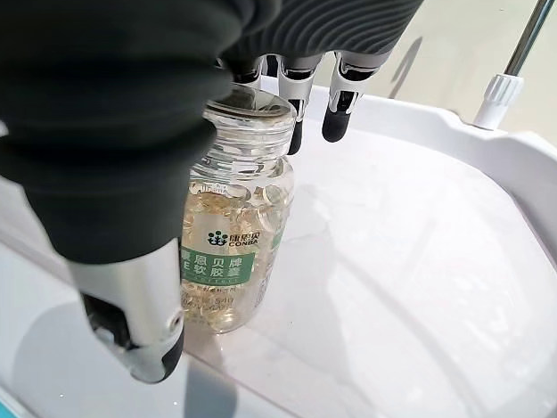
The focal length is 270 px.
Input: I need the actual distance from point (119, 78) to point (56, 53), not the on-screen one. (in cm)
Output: 0.9 cm
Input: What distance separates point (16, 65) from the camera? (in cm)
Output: 4.2 cm
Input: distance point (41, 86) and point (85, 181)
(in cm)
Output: 1.6 cm
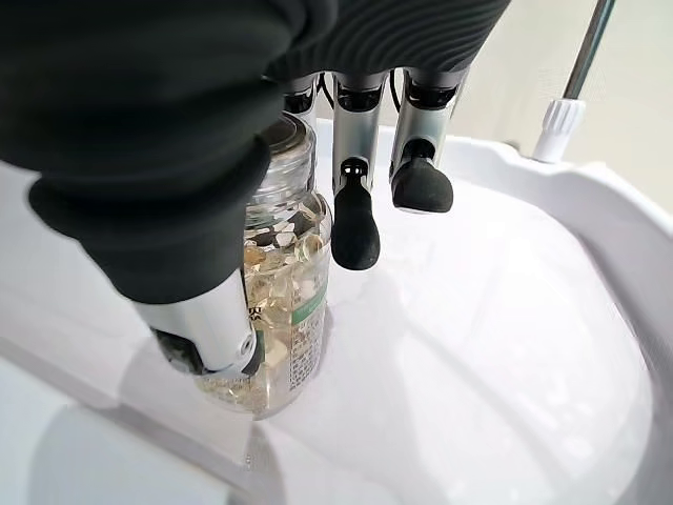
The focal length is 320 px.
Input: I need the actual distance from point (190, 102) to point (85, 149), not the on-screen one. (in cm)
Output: 1.6 cm
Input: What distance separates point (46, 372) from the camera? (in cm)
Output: 13.8 cm
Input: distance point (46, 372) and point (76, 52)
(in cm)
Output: 15.2 cm
